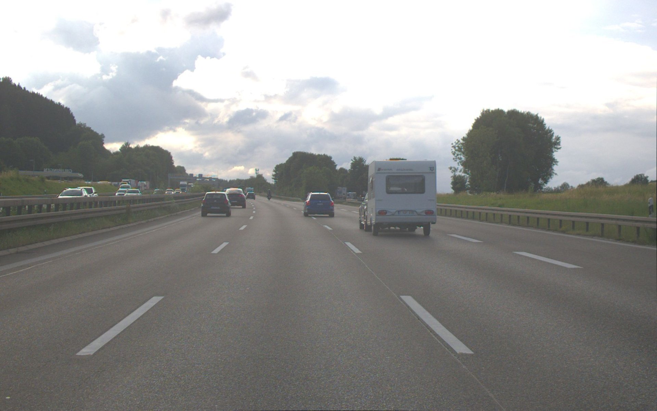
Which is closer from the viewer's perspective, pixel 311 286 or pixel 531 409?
pixel 531 409

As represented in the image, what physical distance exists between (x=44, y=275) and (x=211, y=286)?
374 centimetres

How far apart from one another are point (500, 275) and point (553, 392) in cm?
1172

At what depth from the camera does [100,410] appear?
795cm

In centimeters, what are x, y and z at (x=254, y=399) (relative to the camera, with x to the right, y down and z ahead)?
(-52, 143, 850)

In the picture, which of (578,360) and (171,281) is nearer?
(578,360)

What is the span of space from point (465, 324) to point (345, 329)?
4.83 feet

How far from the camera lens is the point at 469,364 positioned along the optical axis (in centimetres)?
1028

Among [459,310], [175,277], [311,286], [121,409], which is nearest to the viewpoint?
[121,409]

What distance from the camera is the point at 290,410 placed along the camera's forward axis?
26.5 feet

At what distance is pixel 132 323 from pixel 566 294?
22.7 ft

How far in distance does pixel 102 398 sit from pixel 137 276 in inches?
445

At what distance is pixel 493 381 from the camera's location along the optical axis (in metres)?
9.33

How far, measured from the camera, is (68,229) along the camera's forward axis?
34838mm

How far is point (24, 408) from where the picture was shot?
808 cm

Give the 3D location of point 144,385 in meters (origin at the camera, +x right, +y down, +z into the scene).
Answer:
(-1.41, 1.42, 9.08)

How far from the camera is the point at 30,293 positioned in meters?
17.0

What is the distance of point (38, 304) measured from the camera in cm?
1542

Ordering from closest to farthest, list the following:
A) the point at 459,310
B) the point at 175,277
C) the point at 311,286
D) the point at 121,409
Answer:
the point at 121,409 < the point at 459,310 < the point at 311,286 < the point at 175,277

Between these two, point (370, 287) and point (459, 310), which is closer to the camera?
point (459, 310)

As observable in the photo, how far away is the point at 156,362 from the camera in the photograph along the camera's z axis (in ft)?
33.5

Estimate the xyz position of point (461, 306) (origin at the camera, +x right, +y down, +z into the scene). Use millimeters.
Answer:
(1750, 1357, 15204)

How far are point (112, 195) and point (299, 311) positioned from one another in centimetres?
3241
